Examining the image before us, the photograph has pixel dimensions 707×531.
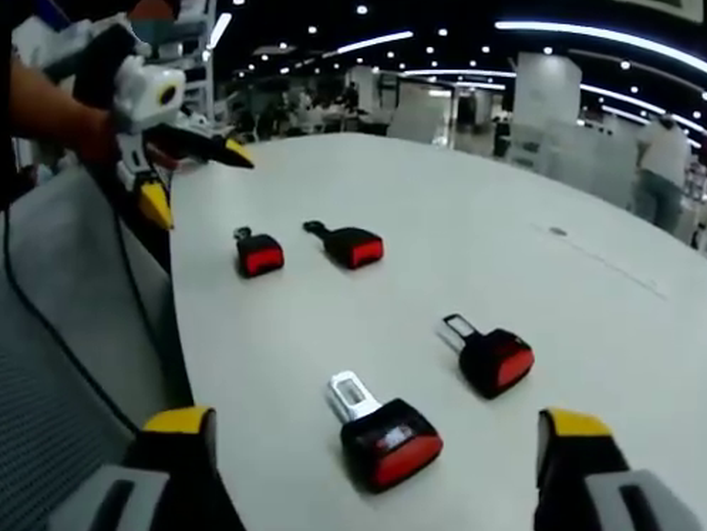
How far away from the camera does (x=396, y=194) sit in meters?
0.624

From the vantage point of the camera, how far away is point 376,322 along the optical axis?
27.5 cm

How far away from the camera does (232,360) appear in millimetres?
230

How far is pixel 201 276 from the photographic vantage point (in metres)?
0.346

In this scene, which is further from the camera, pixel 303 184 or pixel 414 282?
pixel 303 184

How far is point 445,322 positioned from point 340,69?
6.700m

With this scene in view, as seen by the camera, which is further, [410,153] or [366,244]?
[410,153]

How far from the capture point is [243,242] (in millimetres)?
360

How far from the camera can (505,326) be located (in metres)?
0.266

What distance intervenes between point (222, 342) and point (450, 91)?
6.271 meters

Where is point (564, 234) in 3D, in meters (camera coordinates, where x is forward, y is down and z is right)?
(0.483, -0.068, 0.411)

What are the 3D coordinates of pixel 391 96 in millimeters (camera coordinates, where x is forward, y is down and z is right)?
(5425, -3475, 757)

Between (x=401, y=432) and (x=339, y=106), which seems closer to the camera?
(x=401, y=432)

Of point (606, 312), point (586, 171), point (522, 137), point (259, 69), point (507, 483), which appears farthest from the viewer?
point (259, 69)

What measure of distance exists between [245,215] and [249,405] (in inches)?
16.27

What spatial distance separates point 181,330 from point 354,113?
6081 millimetres

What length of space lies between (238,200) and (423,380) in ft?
1.853

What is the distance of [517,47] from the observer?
370.8cm

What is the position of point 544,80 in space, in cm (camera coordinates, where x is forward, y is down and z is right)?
(360.5, -320.1, 316.6)

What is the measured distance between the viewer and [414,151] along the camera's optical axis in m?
1.162

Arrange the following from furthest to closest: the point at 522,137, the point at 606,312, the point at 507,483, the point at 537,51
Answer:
the point at 537,51 → the point at 522,137 → the point at 606,312 → the point at 507,483

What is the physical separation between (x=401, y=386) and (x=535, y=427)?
0.359ft

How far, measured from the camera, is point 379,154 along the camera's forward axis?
1.058m
